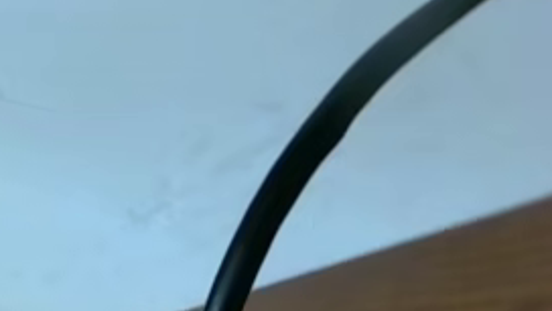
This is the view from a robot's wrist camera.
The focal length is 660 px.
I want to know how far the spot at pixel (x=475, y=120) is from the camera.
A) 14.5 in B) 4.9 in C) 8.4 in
A
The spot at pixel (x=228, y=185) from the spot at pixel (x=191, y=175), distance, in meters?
0.027 m
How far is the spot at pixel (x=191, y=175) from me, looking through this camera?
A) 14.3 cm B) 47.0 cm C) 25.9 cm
B
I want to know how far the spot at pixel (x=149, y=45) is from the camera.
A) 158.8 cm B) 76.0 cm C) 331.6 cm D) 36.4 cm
D
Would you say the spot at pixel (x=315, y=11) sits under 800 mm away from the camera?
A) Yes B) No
A
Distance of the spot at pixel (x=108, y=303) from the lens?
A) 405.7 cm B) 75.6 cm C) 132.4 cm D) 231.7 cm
B
